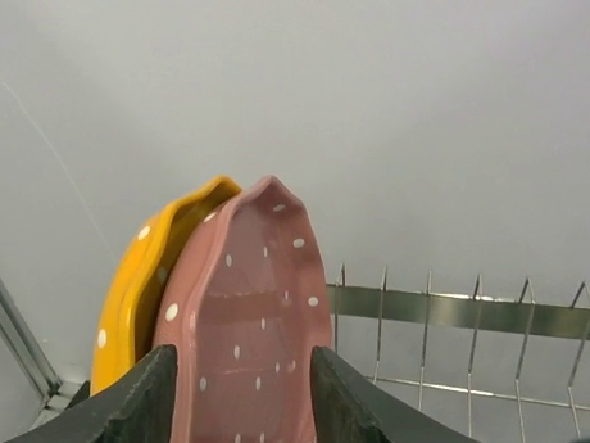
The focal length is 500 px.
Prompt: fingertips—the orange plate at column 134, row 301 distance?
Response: Approximately 5.4cm

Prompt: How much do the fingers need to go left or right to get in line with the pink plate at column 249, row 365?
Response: 0.3cm right

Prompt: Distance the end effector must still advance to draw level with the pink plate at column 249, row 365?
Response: Approximately 5.1cm

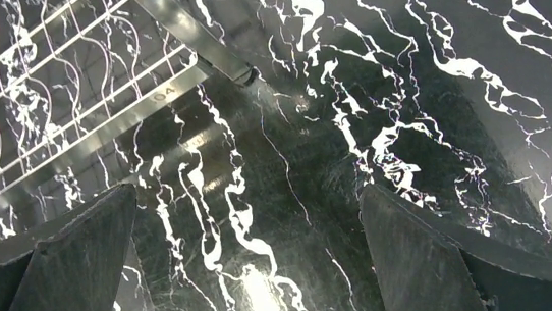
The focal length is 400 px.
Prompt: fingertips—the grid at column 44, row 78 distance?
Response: Approximately 41.7cm

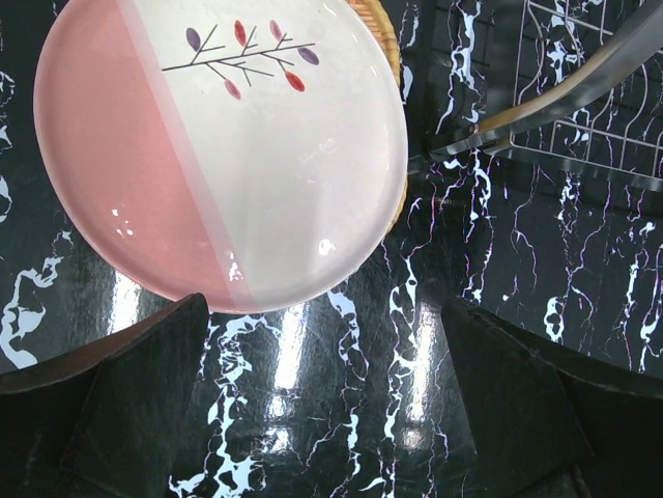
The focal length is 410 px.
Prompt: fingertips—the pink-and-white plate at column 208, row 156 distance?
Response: Approximately 12.7cm

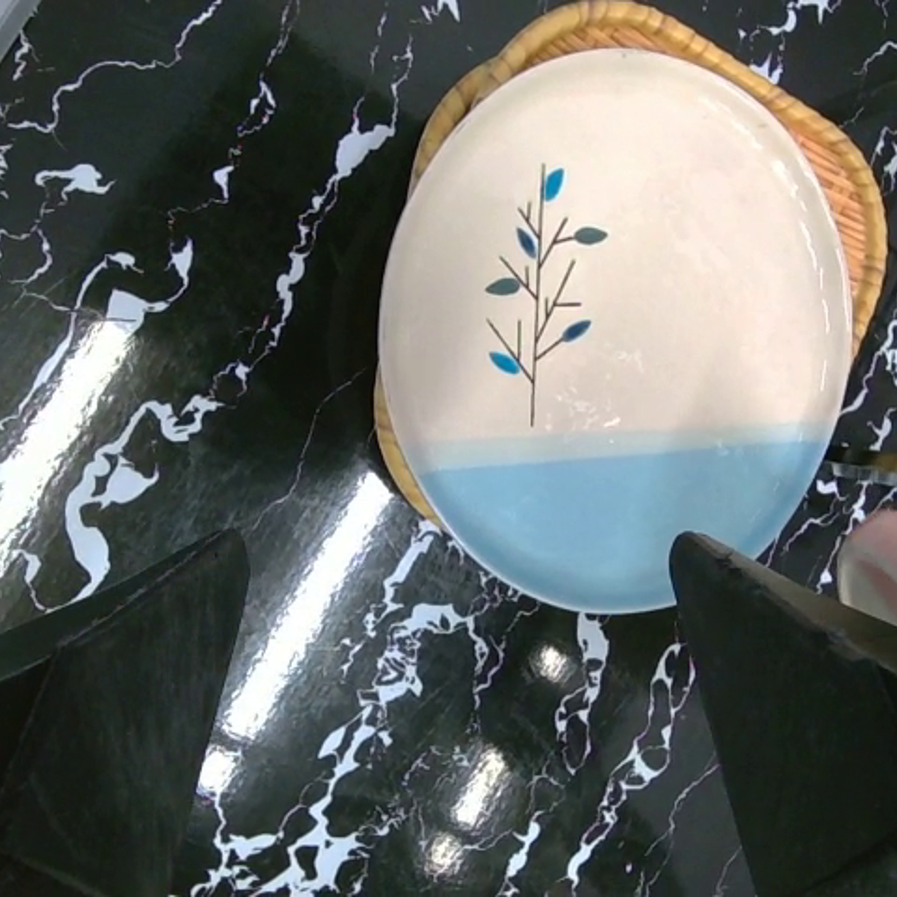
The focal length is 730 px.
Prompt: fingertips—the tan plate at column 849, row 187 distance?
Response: Approximately 26.6cm

